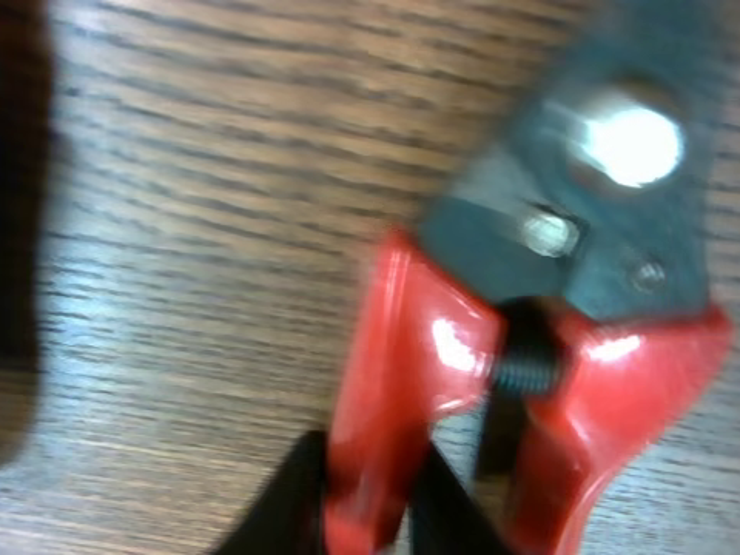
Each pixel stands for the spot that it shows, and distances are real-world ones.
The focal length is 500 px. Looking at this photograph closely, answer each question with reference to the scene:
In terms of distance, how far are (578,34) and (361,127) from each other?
0.031 m

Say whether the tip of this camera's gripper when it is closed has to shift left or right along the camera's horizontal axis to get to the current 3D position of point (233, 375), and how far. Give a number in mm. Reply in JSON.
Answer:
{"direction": "left", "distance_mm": 23}

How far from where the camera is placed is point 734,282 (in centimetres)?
8.3

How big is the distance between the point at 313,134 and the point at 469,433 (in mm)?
62

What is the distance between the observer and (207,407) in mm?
91

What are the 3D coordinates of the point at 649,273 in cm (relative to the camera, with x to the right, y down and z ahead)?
(4.3, -0.1, 7.7)

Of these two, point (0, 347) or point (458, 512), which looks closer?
point (458, 512)

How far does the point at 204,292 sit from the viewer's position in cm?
8.1

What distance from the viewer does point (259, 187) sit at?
74 millimetres

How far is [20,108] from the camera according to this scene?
0.069 m

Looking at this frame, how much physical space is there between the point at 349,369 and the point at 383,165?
36 millimetres

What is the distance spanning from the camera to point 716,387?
0.299ft

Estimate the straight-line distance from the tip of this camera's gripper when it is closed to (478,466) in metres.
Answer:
0.023

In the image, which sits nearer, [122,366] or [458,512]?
[458,512]

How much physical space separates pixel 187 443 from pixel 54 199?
5.0 centimetres

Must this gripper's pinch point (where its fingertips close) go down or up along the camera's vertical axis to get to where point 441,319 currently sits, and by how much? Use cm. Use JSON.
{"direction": "up", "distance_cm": 2.8}

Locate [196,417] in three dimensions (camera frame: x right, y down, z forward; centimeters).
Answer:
(-3.2, 2.6, 9.2)

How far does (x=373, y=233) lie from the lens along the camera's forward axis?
78 millimetres

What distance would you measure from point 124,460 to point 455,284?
0.239 ft

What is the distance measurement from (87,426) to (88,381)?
0.011 meters

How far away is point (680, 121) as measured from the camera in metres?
0.069

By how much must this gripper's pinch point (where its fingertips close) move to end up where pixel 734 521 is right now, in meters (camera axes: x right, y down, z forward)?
(0.079, 0.017, 0.011)

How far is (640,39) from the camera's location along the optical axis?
0.065 meters

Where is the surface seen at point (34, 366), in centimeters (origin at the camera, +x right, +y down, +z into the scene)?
(-5.9, 1.6, 8.7)
